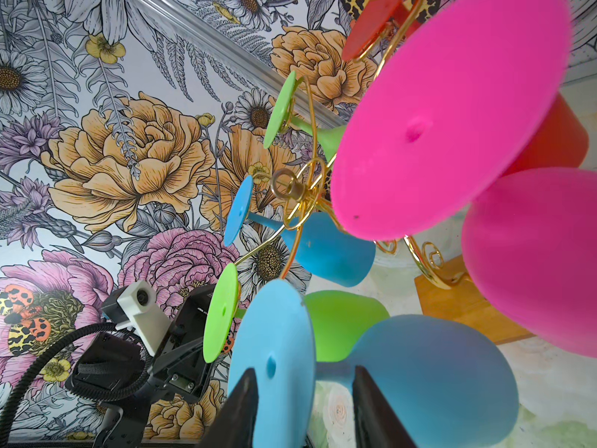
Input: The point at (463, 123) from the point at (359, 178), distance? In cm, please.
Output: About 3.6 centimeters.
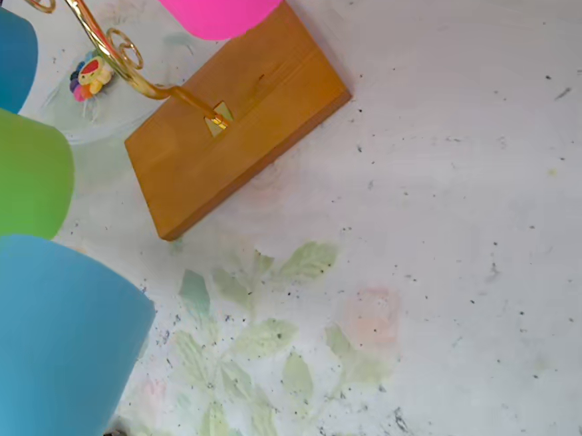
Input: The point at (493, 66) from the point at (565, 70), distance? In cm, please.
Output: About 4.1 centimeters.
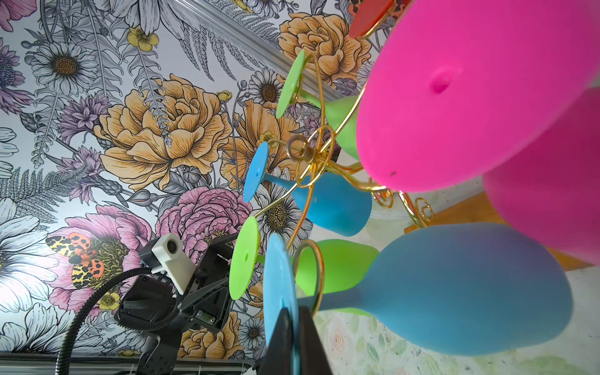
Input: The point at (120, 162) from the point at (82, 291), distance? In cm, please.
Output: About 36.7 centimeters.
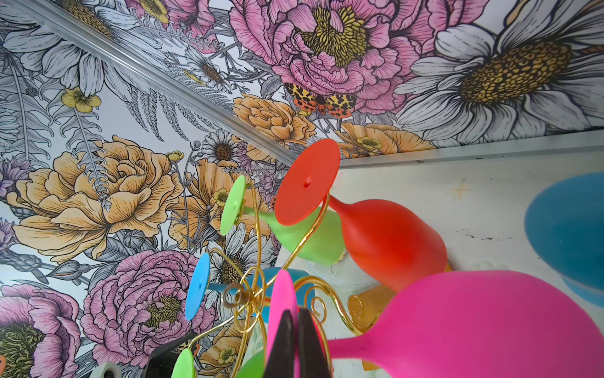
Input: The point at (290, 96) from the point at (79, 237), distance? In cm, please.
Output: About 63.0 centimeters.
